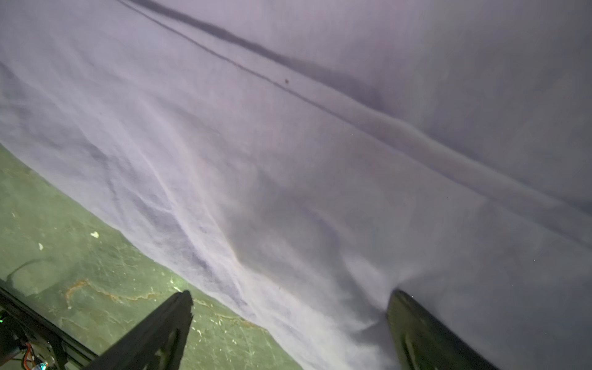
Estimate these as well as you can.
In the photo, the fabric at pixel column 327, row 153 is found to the right of the gripper.
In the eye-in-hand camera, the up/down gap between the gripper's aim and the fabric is six centimetres up.
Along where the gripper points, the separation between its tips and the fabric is three centimetres.
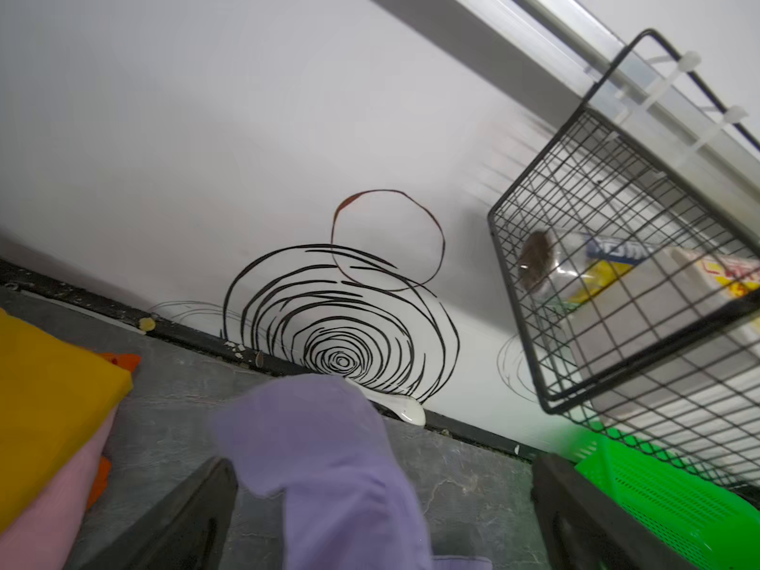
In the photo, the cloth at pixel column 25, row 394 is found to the left of the gripper.
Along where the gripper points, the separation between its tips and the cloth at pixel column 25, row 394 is ten centimetres.
